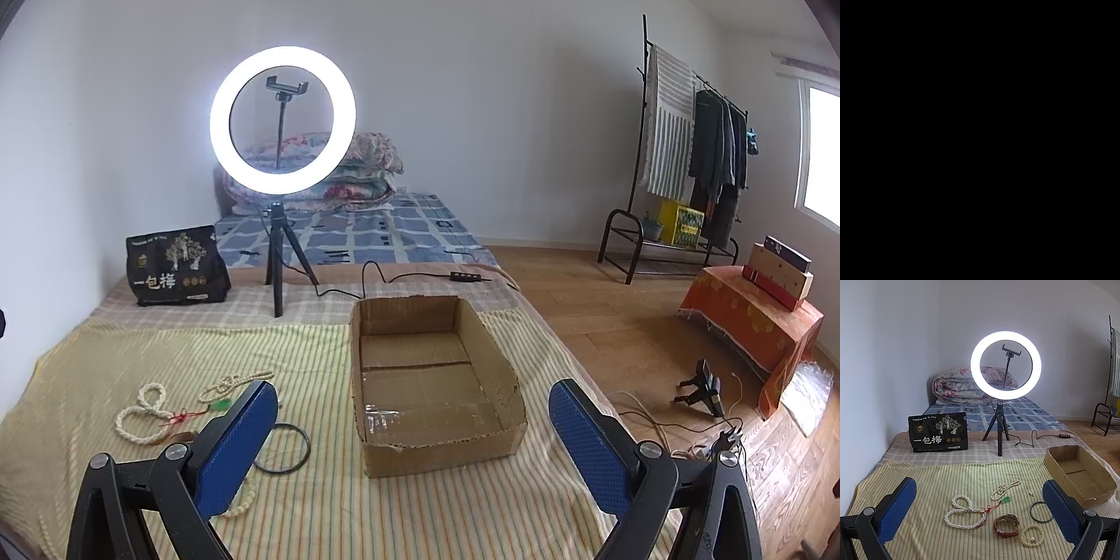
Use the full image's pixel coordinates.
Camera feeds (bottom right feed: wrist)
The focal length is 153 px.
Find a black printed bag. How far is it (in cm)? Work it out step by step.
Position in the image: (938, 433)
Endpoints: (936, 414), (939, 451)
Size in the image = √((939 − 936)² + (451 − 414)²) = 37 px
Physical size ≈ 15.0 cm
Depth = focal length × physical size ÷ size in the image = 153 × 15.0 ÷ 37 = 62.0 cm
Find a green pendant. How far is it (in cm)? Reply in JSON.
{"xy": [1006, 499], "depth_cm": 38.5}
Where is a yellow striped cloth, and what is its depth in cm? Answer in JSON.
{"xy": [933, 483], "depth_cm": 43.7}
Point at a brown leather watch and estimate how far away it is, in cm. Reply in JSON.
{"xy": [1007, 526], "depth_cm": 31.1}
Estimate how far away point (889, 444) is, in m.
0.623
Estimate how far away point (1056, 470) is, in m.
0.426
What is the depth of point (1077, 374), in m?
1.651
